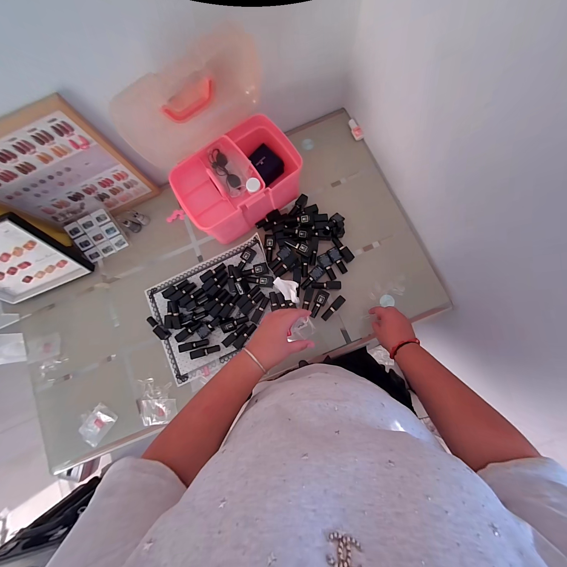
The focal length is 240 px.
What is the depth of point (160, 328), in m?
0.663
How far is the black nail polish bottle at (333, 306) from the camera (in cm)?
64.4
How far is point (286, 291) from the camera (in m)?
0.627
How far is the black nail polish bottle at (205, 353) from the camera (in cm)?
65.4
